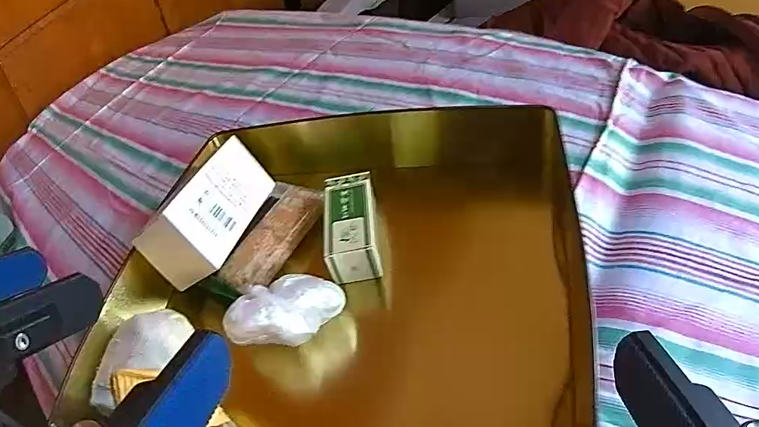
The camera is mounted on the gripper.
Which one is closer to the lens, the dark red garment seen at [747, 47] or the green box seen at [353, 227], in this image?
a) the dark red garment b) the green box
b
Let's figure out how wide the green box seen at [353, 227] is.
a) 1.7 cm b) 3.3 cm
b
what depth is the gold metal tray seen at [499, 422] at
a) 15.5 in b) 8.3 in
b
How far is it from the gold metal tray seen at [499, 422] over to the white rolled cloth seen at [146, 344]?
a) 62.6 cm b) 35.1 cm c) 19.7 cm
c
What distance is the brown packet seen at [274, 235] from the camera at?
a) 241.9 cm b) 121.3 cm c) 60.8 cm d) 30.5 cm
d
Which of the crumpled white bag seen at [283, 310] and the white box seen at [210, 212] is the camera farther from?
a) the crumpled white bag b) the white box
b
